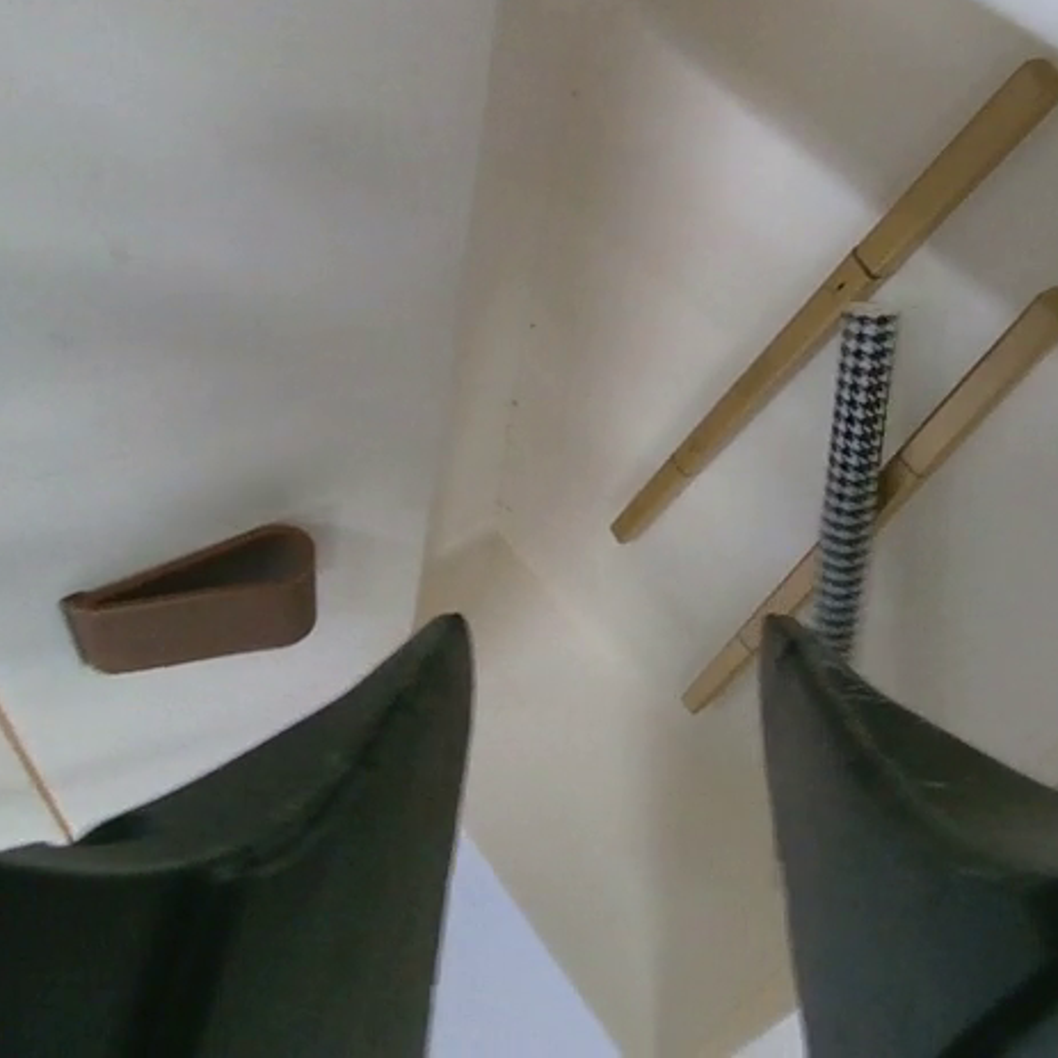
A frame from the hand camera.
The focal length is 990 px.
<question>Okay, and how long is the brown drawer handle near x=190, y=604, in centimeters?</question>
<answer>Around 3.7 cm, longest side.</answer>
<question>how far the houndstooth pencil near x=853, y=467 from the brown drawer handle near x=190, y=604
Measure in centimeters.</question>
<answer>It's about 11.4 cm.</answer>
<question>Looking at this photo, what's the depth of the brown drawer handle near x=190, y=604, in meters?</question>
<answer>Roughly 0.150 m.</answer>
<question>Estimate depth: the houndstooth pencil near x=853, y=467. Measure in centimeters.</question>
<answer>Estimated at 17.9 cm.</answer>
